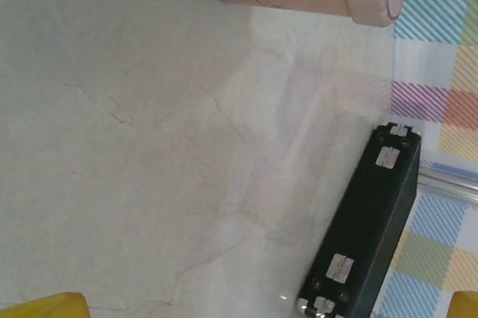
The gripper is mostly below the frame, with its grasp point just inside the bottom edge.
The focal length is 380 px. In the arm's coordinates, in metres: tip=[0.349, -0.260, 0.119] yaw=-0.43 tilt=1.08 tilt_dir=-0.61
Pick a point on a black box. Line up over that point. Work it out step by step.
Black box: at (339, 293)
Spot straight below the gripper: (18, 196)
Error right in the image: about 0.239 m
Error up in the image: about -0.294 m
Image right, in the arm's axes = (cos(yaw), sin(yaw)) = (cos(-0.43), sin(-0.43)) = (0.909, -0.417)
Image up, in the arm's axes = (-sin(yaw), cos(yaw)) = (0.417, 0.909)
Move = error right * image right + error up * image up = 0.239 * (0.909, -0.417) + (-0.294) * (0.417, 0.909) = (0.095, -0.367) m
Target = tip + move = (0.349, -0.260) + (0.095, -0.367) = (0.444, -0.627) m
Distance to move = sqrt(0.095^2 + (-0.367)^2) = 0.379 m
Lined up already (within 0.02 m)? 0.379 >= 0.02, so no
